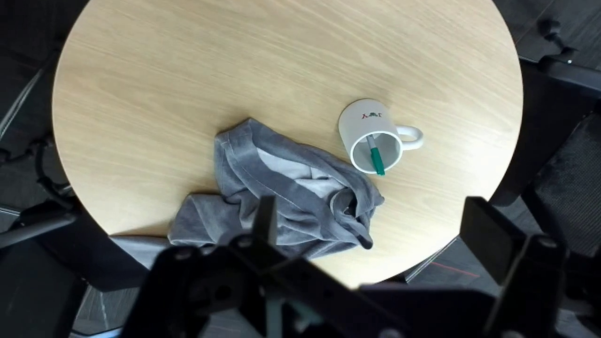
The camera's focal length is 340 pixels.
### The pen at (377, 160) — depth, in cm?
~57.3 centimetres

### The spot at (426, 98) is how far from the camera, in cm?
~63.8 centimetres

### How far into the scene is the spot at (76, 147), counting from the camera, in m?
~0.635 metres

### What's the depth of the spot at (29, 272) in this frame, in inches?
~44.5 inches

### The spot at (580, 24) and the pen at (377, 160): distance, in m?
~1.269 metres

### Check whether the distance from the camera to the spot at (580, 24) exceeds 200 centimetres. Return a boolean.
false

